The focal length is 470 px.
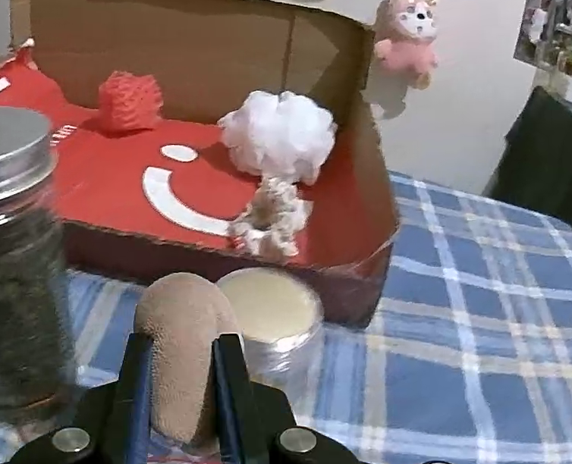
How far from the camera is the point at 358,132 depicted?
390 mm

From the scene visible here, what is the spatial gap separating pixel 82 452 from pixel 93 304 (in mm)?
182

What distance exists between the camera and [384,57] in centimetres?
113.1

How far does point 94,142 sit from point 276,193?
0.662ft

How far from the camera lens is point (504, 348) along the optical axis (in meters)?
0.280

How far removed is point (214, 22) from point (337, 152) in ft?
0.562

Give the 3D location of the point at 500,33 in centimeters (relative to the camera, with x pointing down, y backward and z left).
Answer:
(-54.0, -114.4, -63.4)

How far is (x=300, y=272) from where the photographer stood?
0.241 m

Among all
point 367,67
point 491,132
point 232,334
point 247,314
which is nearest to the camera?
point 232,334

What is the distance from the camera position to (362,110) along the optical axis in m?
0.392

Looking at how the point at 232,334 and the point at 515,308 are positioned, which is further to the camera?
the point at 515,308

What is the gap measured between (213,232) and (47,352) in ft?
0.550

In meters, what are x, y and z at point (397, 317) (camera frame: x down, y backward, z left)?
(0.052, -0.286, -0.071)

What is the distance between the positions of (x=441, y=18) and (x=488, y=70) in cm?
20.2

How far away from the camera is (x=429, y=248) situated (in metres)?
0.364

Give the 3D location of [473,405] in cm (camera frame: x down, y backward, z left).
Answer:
(9.4, -23.5, -10.9)

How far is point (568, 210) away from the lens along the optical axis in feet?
3.121

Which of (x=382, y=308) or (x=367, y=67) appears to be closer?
(x=382, y=308)

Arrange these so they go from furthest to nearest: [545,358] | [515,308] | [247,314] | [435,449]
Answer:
[515,308], [545,358], [435,449], [247,314]

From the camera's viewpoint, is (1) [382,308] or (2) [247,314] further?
(1) [382,308]

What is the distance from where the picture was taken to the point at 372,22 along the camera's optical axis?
117.5cm

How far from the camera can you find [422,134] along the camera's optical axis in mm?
1330

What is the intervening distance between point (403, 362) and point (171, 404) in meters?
0.180
